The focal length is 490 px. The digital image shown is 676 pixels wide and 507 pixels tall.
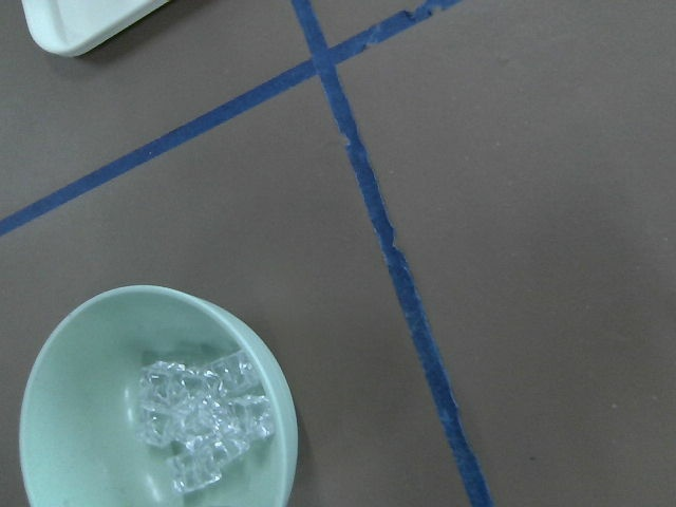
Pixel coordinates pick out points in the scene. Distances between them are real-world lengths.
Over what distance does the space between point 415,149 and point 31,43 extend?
27.1 centimetres

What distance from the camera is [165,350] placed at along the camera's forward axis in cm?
26.1

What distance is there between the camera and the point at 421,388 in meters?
0.230

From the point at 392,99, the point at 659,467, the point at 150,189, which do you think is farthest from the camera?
the point at 150,189

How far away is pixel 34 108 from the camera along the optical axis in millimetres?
318

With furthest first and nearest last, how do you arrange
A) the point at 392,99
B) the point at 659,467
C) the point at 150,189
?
the point at 150,189, the point at 392,99, the point at 659,467

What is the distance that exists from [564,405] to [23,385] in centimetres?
31.0

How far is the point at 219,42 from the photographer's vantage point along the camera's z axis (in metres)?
0.277

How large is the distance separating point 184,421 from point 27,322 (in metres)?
0.135

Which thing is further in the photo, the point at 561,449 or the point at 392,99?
the point at 392,99

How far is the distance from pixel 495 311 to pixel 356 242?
7.4cm

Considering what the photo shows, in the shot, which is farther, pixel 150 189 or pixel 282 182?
pixel 150 189

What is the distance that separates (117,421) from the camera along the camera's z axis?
263mm

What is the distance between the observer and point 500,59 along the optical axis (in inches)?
9.01

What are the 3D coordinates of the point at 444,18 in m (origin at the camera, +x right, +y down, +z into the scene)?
(0.051, -0.114, 0.238)

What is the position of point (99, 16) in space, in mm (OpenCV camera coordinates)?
(-148, -145, 300)

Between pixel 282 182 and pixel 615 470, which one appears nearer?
pixel 615 470

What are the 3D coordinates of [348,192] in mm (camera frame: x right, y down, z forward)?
(4, -30, 248)

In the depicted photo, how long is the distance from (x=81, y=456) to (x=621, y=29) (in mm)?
329

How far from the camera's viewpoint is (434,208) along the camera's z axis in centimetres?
23.4

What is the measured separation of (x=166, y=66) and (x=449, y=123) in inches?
6.71

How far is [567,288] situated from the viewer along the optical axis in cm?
21.4

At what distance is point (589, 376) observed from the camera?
0.209 meters
